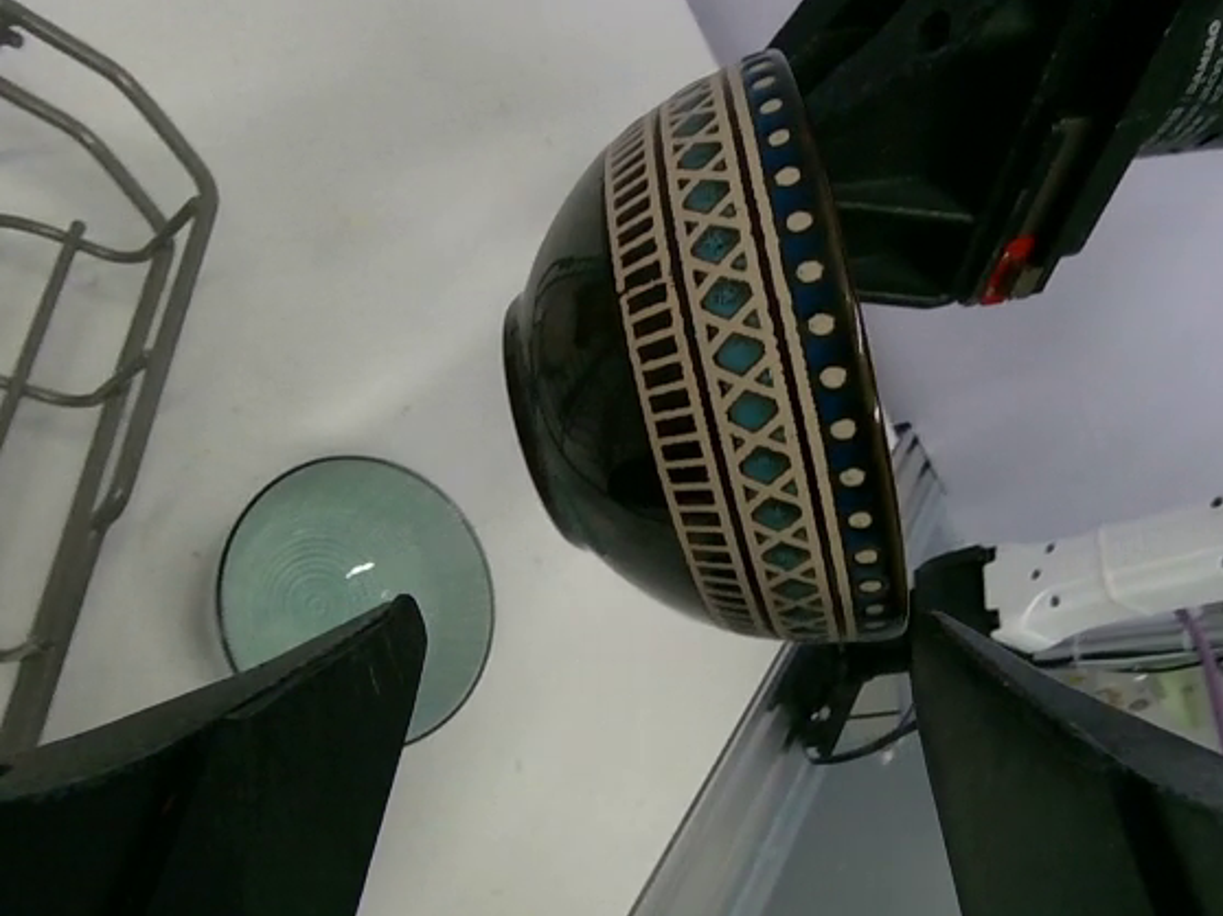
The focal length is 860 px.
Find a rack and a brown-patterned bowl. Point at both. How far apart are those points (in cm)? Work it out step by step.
Rack: pixel (123, 404), depth: about 32.2 cm
Brown-patterned bowl: pixel (693, 388), depth: about 12.8 cm
Offset in the image plane: about 21.9 cm
Depth offset = 32.2 - 12.8 = 19.4 cm
Total distance = sqrt(offset in the image plane^2 + depth offset^2) = sqrt(21.9^2 + 19.4^2) = 29.3 cm
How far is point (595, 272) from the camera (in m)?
0.137
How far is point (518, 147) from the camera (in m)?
0.517
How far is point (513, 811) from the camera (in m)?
0.421
